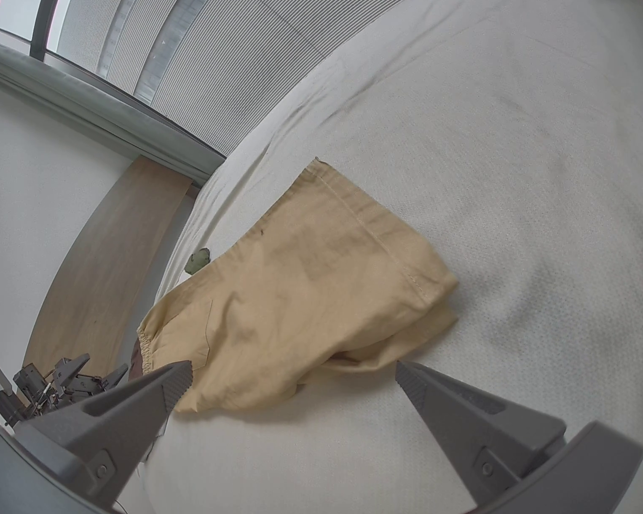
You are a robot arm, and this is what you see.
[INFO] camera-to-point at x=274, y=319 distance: 211mm
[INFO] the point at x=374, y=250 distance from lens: 161mm
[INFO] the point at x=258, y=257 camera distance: 294mm
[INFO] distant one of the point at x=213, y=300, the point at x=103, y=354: the point at x=103, y=354
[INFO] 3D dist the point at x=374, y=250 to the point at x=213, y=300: 265mm
